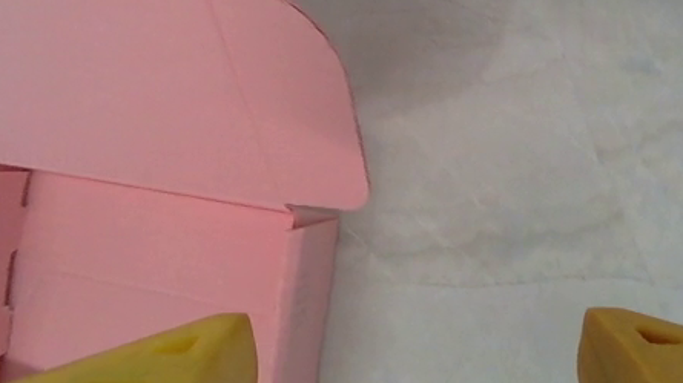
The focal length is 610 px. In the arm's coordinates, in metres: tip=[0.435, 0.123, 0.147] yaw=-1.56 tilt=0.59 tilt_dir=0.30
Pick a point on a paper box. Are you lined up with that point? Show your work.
Paper box: at (145, 115)
Going straight down, the gripper lands at: (483, 249)
Offset right in the image ~ -0.093 m
Offset up in the image ~ 0.046 m
Image right, in the arm's axes = (cos(yaw), sin(yaw)) = (cos(-1.56), sin(-1.56)) = (0.011, -1.000)
Image up, in the arm's axes = (-sin(yaw), cos(yaw)) = (1.000, 0.011)
Move = offset right * image right + offset up * image up = -0.093 * (0.011, -1.000) + 0.046 * (1.000, 0.011) = (0.045, 0.094) m
Goal = tip + move = (0.435, 0.123) + (0.045, 0.094) = (0.480, 0.217) m
Distance to move = sqrt(0.045**2 + 0.094**2) = 0.104 m
Lined up (within 0.02 m)? 0.104 >= 0.02, so no
